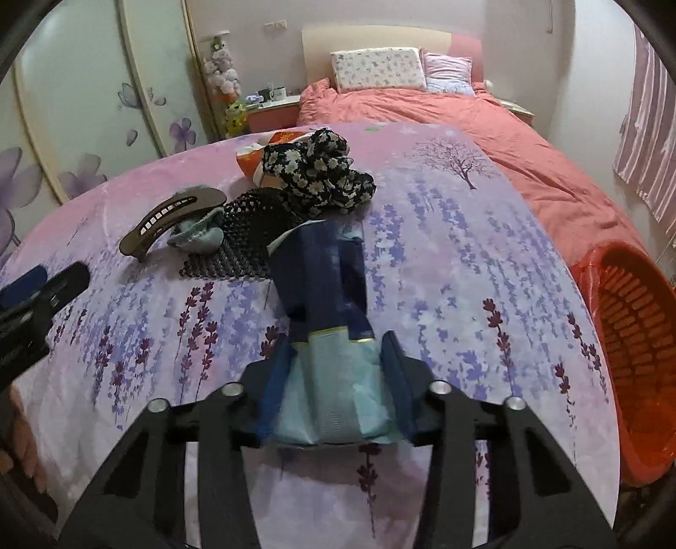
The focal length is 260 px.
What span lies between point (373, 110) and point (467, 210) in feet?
4.116

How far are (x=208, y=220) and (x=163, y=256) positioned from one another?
2.20 inches

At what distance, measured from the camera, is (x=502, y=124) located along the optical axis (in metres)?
1.062

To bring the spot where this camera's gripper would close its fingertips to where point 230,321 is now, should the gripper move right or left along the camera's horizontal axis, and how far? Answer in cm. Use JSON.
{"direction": "left", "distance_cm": 6.3}

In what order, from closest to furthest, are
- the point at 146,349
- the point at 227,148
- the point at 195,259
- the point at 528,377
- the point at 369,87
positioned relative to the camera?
the point at 528,377 < the point at 146,349 < the point at 195,259 < the point at 227,148 < the point at 369,87

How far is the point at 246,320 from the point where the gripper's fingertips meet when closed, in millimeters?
56

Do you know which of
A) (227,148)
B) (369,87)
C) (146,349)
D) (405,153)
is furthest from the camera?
(369,87)

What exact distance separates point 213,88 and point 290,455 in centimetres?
224.0

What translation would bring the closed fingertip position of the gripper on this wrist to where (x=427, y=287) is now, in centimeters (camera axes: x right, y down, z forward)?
(5.2, -2.9, 1.8)

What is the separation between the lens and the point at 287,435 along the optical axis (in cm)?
8.3

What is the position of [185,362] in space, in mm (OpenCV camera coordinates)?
(-87, 50, 125)

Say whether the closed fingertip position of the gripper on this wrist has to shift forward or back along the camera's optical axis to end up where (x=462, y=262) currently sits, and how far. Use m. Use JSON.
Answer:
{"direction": "forward", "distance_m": 0.027}

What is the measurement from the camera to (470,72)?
139.7 centimetres

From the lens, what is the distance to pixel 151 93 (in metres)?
0.940

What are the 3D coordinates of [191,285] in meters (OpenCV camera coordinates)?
(-0.102, 0.007, 0.161)

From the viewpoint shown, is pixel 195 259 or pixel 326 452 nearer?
pixel 326 452

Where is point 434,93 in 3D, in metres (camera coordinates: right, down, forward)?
(0.675, -1.257, 1.398)

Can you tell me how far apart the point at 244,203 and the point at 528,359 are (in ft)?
0.730

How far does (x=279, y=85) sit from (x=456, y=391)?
7.323ft

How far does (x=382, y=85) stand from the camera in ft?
4.689

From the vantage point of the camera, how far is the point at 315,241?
11.9 centimetres

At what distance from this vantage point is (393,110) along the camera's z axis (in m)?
1.162

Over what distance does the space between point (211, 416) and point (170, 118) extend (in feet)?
6.161

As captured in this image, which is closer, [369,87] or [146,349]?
[146,349]

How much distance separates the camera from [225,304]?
14.9 cm

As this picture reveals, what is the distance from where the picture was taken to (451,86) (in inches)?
55.35

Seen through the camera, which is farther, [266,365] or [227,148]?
[227,148]
